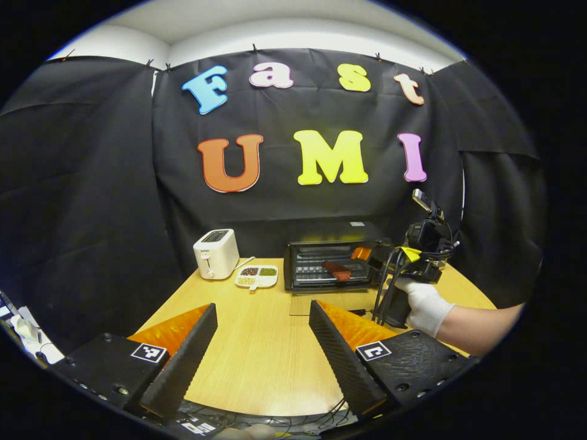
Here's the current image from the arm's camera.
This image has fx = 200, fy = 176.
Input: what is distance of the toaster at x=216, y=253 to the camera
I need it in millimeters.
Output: 638
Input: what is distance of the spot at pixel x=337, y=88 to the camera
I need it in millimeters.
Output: 779
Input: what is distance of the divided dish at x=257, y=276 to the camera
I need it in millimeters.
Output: 678
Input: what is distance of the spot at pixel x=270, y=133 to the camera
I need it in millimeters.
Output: 823
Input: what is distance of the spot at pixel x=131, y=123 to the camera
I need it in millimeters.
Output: 549
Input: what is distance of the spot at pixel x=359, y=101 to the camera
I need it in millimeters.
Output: 802
